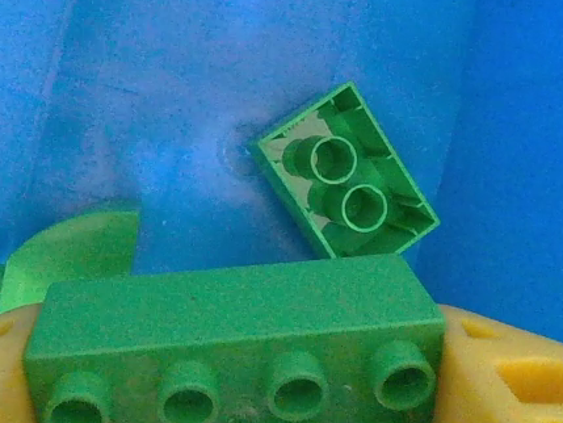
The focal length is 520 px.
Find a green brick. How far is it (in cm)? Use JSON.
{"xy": [297, 361], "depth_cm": 7.4}
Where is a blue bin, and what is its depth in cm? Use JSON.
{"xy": [58, 24], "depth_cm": 14.4}
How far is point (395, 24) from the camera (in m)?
0.168
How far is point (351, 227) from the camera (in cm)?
14.4
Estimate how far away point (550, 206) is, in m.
0.128
